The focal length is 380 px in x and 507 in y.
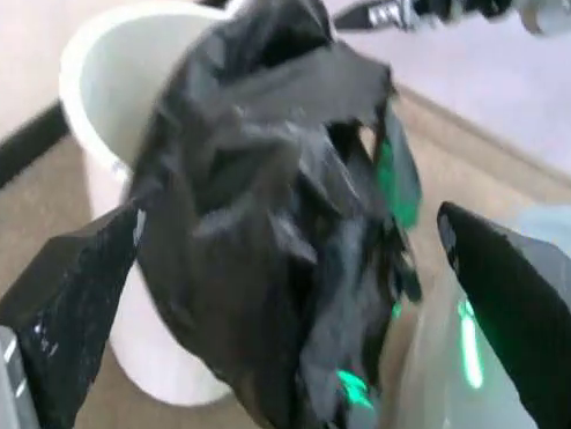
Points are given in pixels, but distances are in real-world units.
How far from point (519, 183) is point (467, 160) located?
13.3 centimetres

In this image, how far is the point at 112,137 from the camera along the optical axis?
1.225 ft

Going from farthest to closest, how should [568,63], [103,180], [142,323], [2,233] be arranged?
[568,63] → [2,233] → [142,323] → [103,180]

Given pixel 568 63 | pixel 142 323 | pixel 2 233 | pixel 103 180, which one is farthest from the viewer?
pixel 568 63

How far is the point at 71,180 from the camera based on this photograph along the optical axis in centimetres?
56.4

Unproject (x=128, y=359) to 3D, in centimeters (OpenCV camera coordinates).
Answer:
(-17.4, 12.1, 40.6)

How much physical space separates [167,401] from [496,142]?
979mm

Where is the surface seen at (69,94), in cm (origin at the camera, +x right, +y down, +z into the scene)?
(-16.1, -6.7, 26.8)

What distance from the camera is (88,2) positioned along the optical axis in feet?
1.908

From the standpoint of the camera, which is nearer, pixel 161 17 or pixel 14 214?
pixel 161 17

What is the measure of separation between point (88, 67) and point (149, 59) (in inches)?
3.76

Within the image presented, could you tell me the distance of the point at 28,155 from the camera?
54.5cm

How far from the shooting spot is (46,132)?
1.861ft

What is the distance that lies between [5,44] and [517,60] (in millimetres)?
1047

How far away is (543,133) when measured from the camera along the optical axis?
988 mm

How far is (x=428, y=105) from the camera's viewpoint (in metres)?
1.064

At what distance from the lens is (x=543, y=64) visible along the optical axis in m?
0.921

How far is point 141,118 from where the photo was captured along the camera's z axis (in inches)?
16.00

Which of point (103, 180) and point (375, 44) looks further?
point (375, 44)

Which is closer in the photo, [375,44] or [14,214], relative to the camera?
[14,214]

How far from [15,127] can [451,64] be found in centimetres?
97.1

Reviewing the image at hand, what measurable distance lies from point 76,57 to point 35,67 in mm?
305

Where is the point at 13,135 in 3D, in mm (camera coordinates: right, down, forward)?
(-396, -86, 516)
